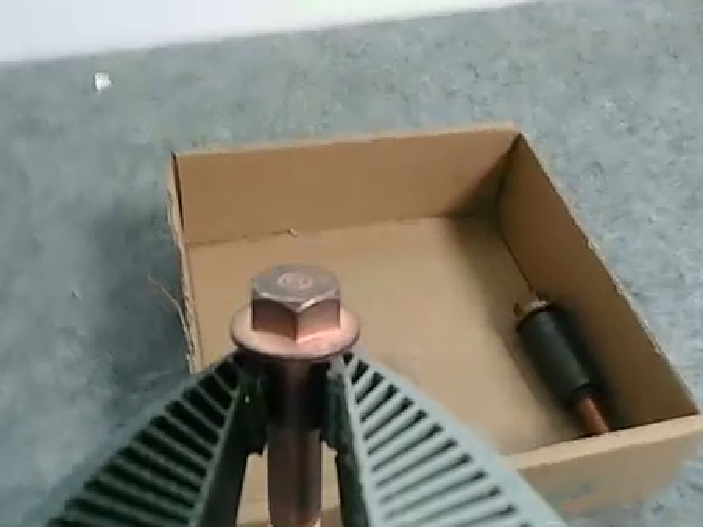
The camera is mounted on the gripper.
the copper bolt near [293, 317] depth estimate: 11.6 centimetres
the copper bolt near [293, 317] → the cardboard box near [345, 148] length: 19.4 centimetres
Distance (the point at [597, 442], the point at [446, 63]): 29.0 centimetres
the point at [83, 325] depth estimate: 29.1 centimetres
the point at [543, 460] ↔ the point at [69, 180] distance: 26.0 centimetres
